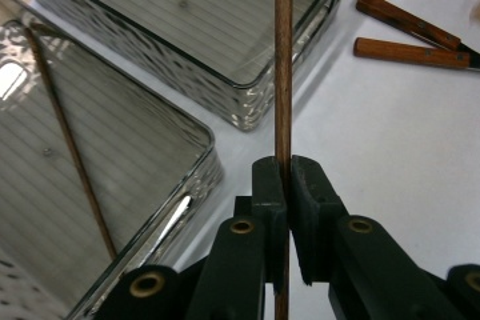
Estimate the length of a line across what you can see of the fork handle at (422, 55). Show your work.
Physical span ≈ 9.9 cm
Opposite edges: (353, 46), (468, 61)
Span in the image = √((468 - 353)² + (61 - 46)²) = 116 px
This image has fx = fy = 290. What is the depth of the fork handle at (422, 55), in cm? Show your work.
Distance = focal length · physical span / span in the image = 290 · 9.9 / 116 = 24.8 cm
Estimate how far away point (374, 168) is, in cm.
23.5
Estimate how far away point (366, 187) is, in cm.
23.1
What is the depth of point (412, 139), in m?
0.241
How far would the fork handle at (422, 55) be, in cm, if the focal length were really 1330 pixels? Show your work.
Distance = focal length · physical span / span in the image = 1330 · 9.9 / 116 = 113.5 cm
